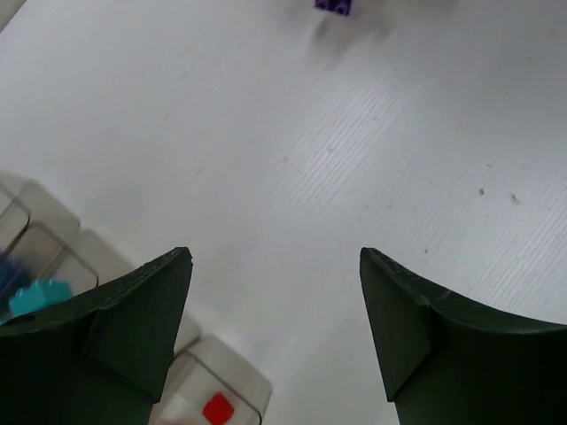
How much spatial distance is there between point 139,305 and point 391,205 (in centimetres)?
24.2

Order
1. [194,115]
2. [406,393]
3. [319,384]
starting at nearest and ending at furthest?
1. [406,393]
2. [319,384]
3. [194,115]

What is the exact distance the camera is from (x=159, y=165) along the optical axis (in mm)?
327

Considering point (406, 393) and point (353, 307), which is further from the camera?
point (353, 307)

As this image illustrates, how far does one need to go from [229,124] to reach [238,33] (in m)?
0.092

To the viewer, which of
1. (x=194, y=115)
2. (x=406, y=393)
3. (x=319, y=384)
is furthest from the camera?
(x=194, y=115)

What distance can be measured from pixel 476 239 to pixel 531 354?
27.4 cm

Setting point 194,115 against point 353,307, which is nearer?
point 353,307

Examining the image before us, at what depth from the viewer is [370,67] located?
1.037 ft

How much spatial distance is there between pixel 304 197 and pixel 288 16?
0.579 ft

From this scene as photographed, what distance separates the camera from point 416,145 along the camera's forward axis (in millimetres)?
304

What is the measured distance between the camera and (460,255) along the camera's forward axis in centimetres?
28.9

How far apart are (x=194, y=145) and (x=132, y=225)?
0.095 m

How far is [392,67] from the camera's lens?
314 millimetres

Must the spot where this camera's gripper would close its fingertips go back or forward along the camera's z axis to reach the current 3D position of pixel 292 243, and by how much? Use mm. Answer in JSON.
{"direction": "forward", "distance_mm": 156}

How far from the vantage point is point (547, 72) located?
29.9 cm

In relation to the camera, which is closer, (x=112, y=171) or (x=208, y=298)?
(x=208, y=298)

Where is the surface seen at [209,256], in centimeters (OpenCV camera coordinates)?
(-6.9, 3.5, 31.2)

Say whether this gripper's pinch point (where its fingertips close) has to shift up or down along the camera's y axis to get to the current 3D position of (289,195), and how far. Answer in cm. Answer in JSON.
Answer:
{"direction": "up", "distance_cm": 3.6}

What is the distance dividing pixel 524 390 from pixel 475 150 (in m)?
0.290

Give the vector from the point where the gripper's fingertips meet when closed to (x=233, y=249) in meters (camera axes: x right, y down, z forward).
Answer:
(-0.041, 0.012, 0.161)

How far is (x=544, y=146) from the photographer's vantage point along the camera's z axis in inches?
11.51

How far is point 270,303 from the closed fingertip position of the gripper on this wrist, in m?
0.163

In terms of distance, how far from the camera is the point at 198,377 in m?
0.300

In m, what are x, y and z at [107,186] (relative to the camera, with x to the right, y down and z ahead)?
(-0.171, -0.030, 0.330)

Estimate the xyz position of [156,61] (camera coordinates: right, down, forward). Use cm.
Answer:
(-12.8, -15.4, 33.9)

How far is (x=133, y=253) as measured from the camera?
1.049 feet
